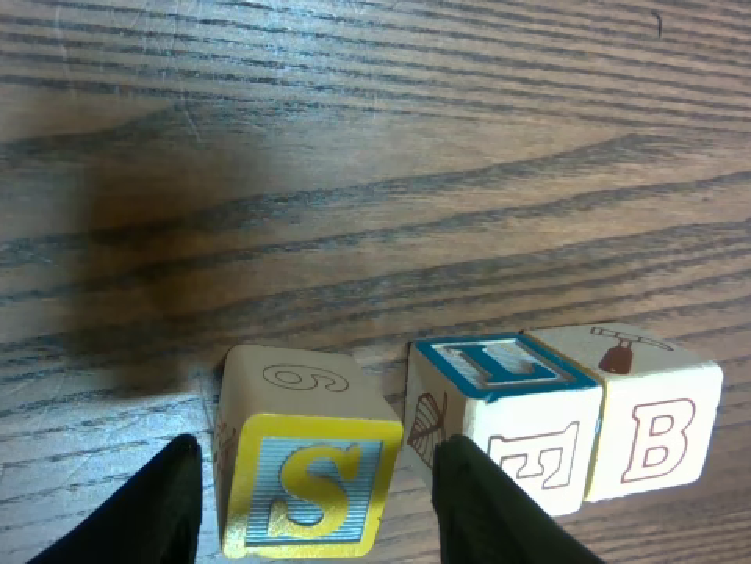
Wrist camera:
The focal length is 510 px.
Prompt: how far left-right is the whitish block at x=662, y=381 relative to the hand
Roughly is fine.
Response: 7 centimeters right

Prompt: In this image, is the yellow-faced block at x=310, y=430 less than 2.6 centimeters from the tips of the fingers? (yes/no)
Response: yes

